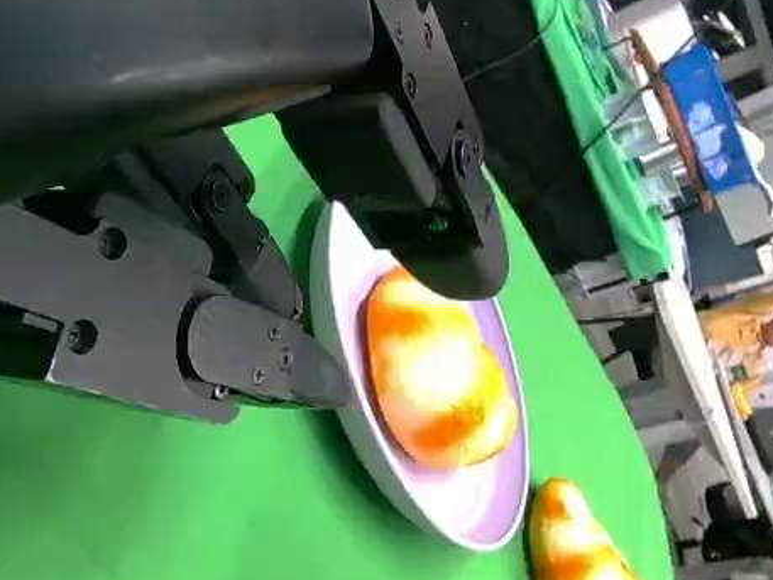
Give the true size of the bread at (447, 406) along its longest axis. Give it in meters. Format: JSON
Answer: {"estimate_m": 0.095}
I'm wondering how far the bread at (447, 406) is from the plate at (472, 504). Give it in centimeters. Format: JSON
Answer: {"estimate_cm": 8.3}
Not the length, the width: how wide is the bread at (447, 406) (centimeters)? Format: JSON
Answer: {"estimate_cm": 5.6}
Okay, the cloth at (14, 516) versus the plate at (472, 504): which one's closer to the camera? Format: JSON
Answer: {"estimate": "cloth"}
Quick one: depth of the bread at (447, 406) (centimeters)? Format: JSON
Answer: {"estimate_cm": 28.1}
